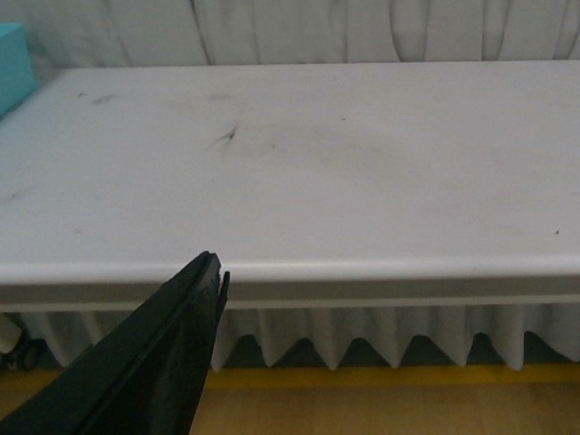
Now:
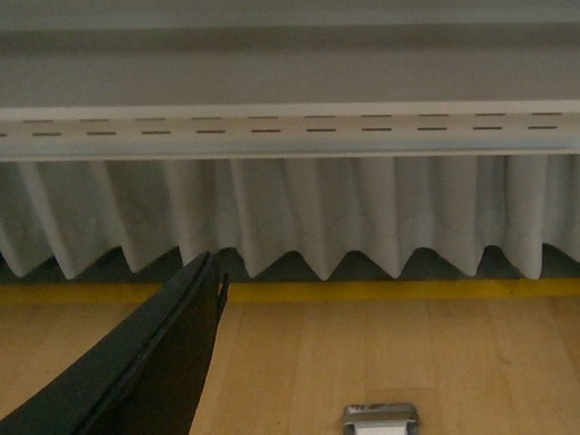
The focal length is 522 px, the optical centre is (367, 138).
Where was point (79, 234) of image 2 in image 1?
hidden
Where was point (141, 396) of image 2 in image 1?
on the gripper
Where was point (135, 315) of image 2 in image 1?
on the gripper
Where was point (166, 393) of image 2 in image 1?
on the gripper
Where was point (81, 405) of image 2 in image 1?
on the gripper
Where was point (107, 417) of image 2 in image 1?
on the gripper
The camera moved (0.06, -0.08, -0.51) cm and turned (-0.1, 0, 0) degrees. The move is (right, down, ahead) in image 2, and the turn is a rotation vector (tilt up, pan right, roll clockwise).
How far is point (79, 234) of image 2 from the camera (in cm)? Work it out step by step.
Match in image 1: hidden, so can't triangulate
Estimated depth ≈ 93.5 cm
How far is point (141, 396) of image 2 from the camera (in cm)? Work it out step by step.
Match in image 1: it moves with the camera, so can't triangulate
Estimated depth ≈ 7.2 cm
